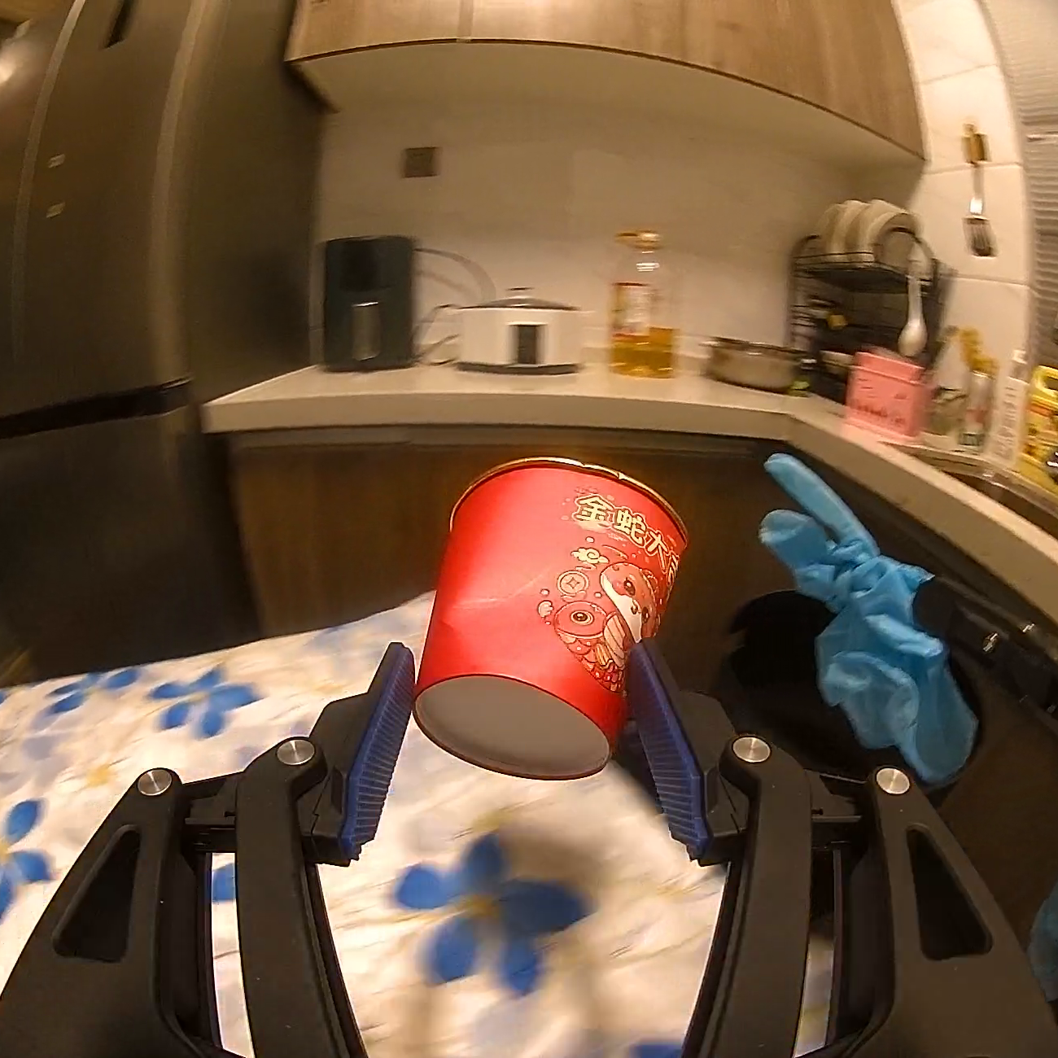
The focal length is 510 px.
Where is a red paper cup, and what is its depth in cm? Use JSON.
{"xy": [553, 593], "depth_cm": 11.7}
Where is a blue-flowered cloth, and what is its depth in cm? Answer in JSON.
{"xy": [117, 732], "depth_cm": 26.0}
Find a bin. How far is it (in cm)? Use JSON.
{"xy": [769, 651], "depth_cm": 38.4}
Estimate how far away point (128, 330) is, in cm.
51.6
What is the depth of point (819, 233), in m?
0.964
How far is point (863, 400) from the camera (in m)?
0.717
